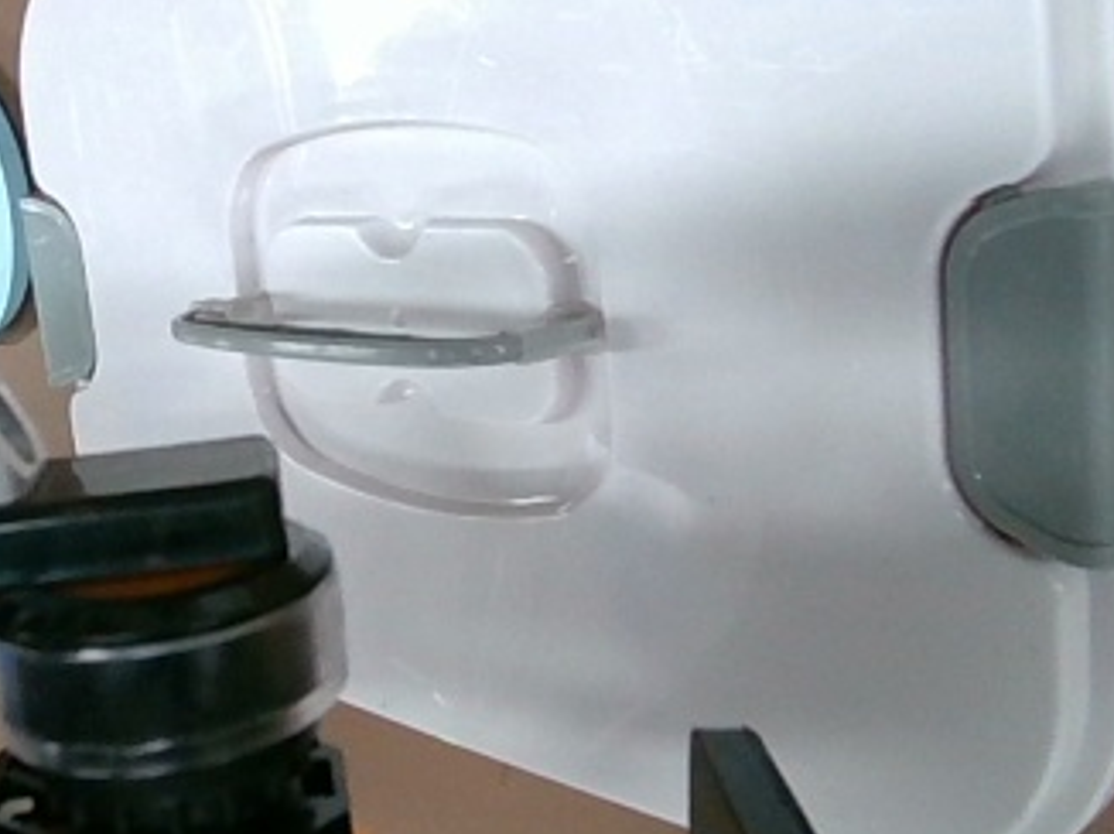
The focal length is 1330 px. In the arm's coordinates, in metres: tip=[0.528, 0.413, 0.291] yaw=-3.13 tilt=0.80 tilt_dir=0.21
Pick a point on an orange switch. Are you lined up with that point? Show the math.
Orange switch: pixel (158, 822)
Spot straight below the gripper: (814, 457)
Gap right in the image ≈ -0.040 m
Gap up in the image ≈ -0.035 m
Image right, in the arm's axes = (cos(yaw), sin(yaw)) = (cos(-3.13), sin(-3.13)) = (-1.000, -0.012)
Image up, in the arm's axes = (-sin(yaw), cos(yaw)) = (0.012, -1.000)
Move = gap right × image right + gap up × image up = -0.040 × (-1.000, -0.012) + (-0.035) × (0.012, -1.000) = (0.040, 0.035) m
Goal = tip + move = (0.528, 0.413) + (0.040, 0.035) = (0.568, 0.448) m
Distance to move = √(0.040² + 0.035²) = 0.053 m
Lined up (within 0.02 m)? 0.053 ≥ 0.02, so no
